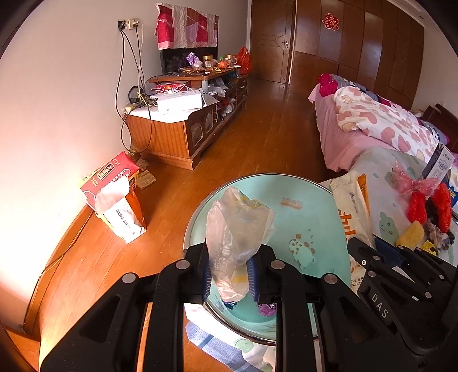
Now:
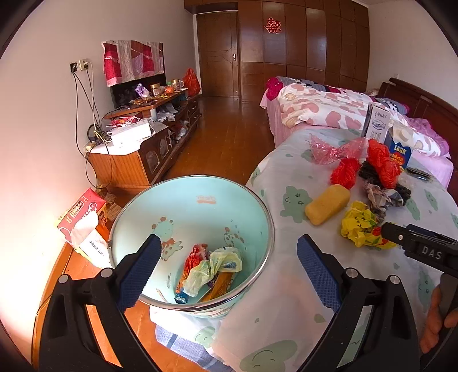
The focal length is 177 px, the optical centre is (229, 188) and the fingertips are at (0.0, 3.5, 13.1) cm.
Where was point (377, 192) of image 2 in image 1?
[438, 234]
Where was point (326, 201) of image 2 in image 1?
[412, 237]
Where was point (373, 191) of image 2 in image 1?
[436, 232]
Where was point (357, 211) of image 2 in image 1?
[430, 252]
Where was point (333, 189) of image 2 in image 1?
[417, 227]
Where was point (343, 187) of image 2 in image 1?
[420, 224]
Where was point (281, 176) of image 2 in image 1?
[373, 199]
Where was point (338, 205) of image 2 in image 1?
[419, 242]
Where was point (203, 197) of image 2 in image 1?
[289, 201]
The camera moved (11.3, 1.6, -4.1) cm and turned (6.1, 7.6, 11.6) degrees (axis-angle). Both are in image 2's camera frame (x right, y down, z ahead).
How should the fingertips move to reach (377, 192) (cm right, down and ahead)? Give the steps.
Match in image 1: (438, 234)
Lens distortion: too large to triangulate
Depth by eye ≈ 19.8 cm
Right of the camera ≈ 22.4 cm
Down from the camera ≈ 0.7 cm
Offset = (right, down, depth) − fingertips = (22.4, 0.7, 19.8) − (0.0, 3.5, 13.1) = (22.4, -2.8, 6.7) cm
Is that point where the fingertips would close? no
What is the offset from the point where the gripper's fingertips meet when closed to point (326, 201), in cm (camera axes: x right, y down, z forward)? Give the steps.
Match in image 1: (412, 237)
Lens distortion: too large to triangulate
Depth by eye ≈ 19.6 cm
Right of the camera ≈ 12.1 cm
Down from the camera ≈ 1.6 cm
Offset = (right, down, depth) − fingertips = (12.1, 1.6, 19.6) − (0.0, 3.5, 13.1) = (12.1, -1.9, 6.5) cm
Is that point where the fingertips would close? no
